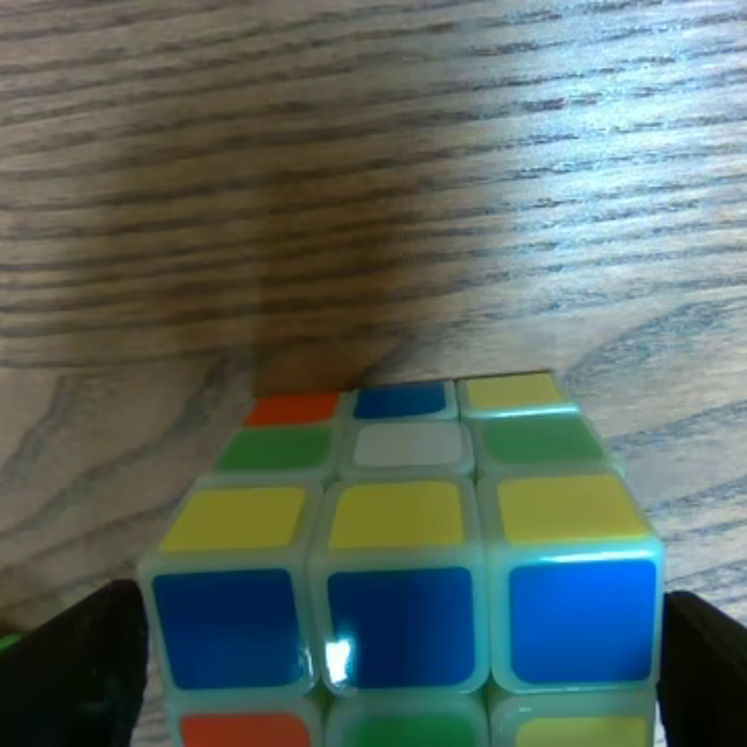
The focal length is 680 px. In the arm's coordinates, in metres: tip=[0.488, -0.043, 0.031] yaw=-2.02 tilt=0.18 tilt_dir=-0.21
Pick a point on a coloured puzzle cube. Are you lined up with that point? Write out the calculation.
Coloured puzzle cube: at (403, 550)
Where the gripper would land: (398, 613)
Gap right in the picture: about 0.002 m
Gap up in the picture: about 0.022 m
Picture right, in the arm's axes = (cos(yaw), sin(yaw)) = (cos(-2.02), sin(-2.02)) = (-0.434, -0.901)
Picture up, in the arm's axes = (-sin(yaw), cos(yaw)) = (0.901, -0.434)
Move = gap right * picture right + gap up * picture up = 0.002 * (-0.434, -0.901) + 0.022 * (0.901, -0.434) = (0.019, -0.011) m
Goal = tip + move = (0.488, -0.043) + (0.019, -0.011) = (0.507, -0.054) m
Distance to move = sqrt(0.019^2 + (-0.011)^2) = 0.022 m
Lined up (within 0.02 m)? 0.022 >= 0.02, so no
